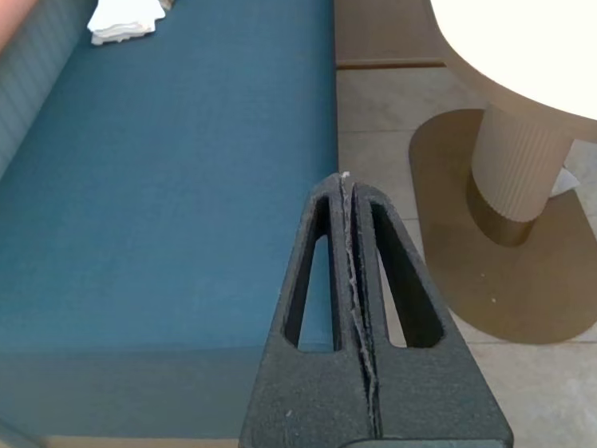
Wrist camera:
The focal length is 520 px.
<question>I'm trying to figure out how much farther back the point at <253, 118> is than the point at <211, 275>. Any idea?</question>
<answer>18.4 cm.</answer>
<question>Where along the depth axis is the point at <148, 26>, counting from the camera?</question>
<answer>99.9 cm.</answer>
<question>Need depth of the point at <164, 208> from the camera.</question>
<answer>69.8 cm.</answer>
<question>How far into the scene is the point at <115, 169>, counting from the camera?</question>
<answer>75.5 cm.</answer>
